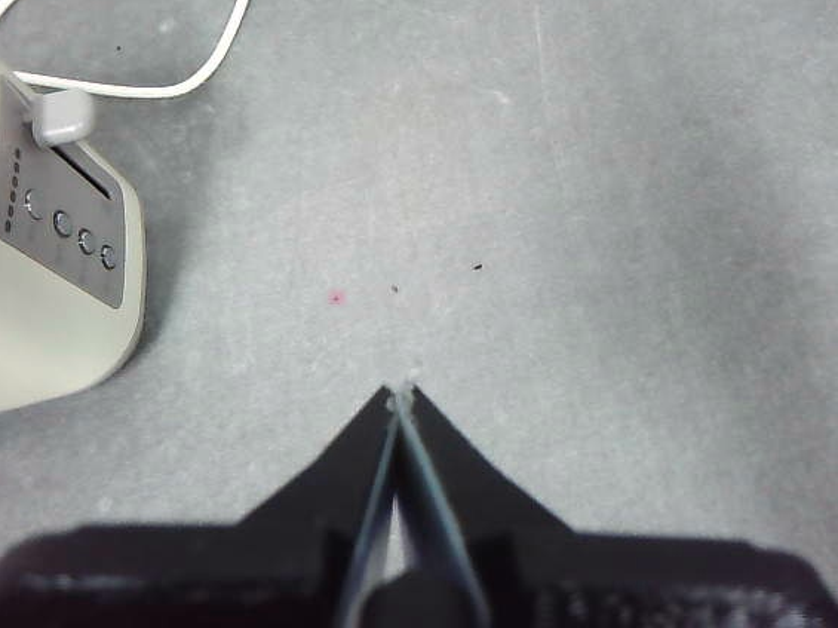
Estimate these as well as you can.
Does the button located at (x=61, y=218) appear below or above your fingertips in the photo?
above
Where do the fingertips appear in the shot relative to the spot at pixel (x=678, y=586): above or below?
above
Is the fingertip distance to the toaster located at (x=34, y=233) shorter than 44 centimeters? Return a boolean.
true
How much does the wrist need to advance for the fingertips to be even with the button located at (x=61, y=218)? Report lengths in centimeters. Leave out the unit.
20.0
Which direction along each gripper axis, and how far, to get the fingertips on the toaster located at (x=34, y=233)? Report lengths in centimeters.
left by 17.0, then down by 2.3, then forward by 17.6
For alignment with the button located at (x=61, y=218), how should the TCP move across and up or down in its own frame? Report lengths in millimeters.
left by 170, then down by 23
